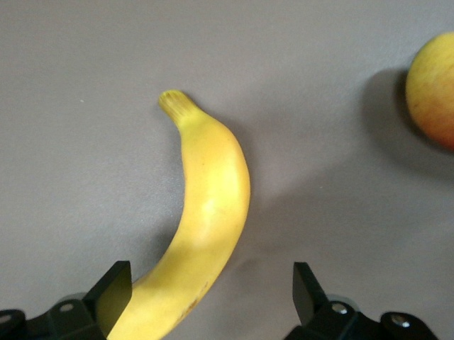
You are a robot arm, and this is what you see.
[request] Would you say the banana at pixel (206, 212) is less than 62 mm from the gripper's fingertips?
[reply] Yes.
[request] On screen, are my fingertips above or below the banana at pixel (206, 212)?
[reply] Below.
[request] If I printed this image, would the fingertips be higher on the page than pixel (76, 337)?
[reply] Yes.
